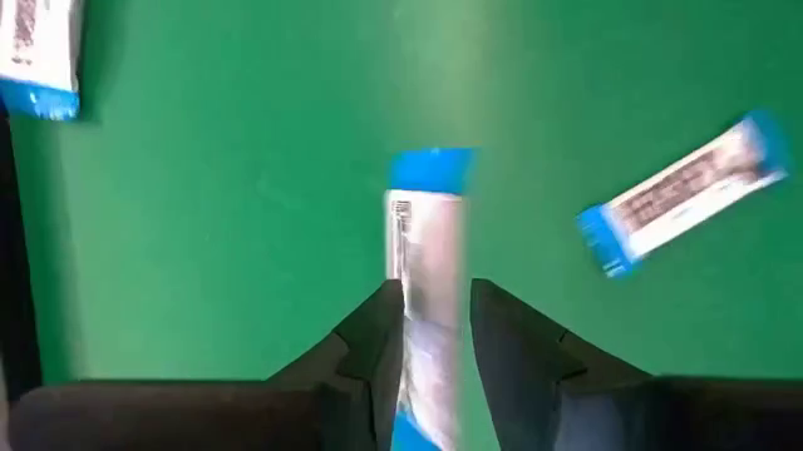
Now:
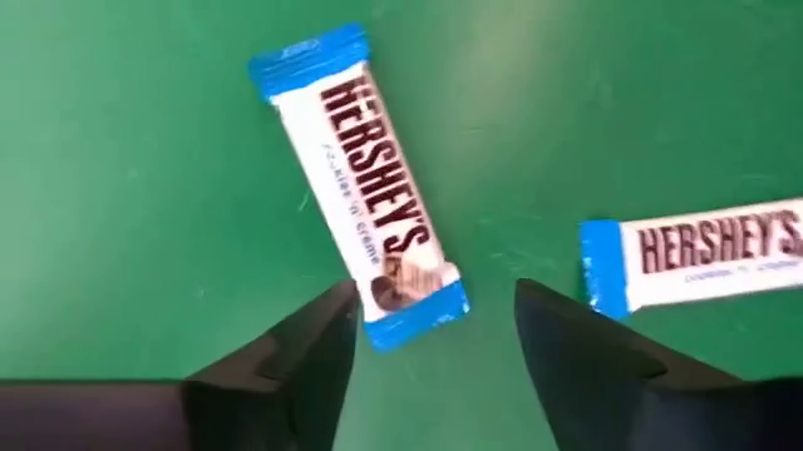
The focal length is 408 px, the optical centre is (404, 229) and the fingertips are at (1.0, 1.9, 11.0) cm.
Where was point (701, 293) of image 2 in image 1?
[680, 229]
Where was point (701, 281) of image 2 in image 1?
[680, 217]
